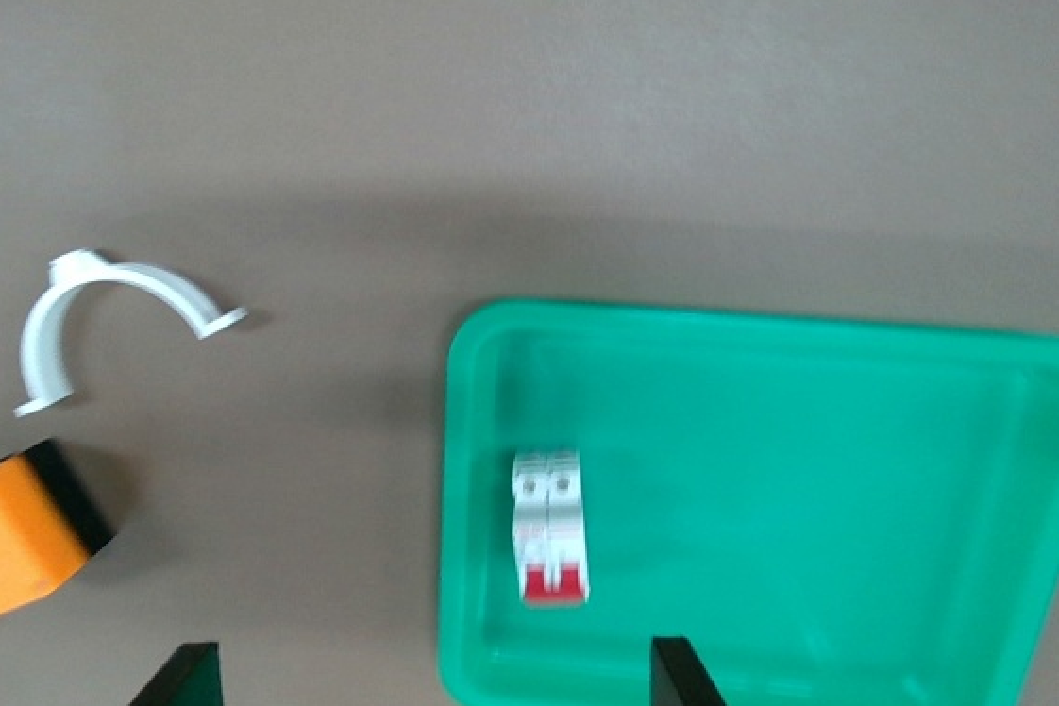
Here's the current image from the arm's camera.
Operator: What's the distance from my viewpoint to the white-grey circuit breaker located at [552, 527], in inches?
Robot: 14.6 in
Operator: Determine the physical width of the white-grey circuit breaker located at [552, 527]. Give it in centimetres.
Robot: 3.6 cm
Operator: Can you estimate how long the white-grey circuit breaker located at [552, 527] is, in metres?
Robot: 0.079 m
